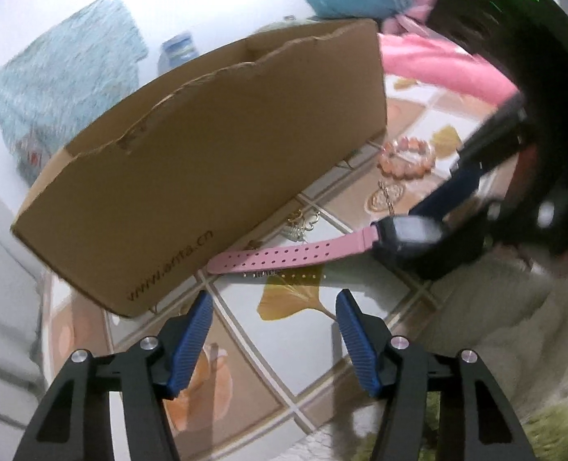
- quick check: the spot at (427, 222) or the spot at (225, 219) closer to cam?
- the spot at (427, 222)
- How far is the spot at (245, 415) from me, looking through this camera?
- 104 millimeters
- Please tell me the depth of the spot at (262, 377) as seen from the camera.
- 116 millimeters
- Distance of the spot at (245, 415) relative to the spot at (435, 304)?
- 119 millimeters
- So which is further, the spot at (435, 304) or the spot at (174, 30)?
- the spot at (174, 30)
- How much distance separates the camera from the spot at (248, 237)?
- 180 millimeters
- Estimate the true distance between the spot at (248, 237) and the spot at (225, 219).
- 24 millimeters
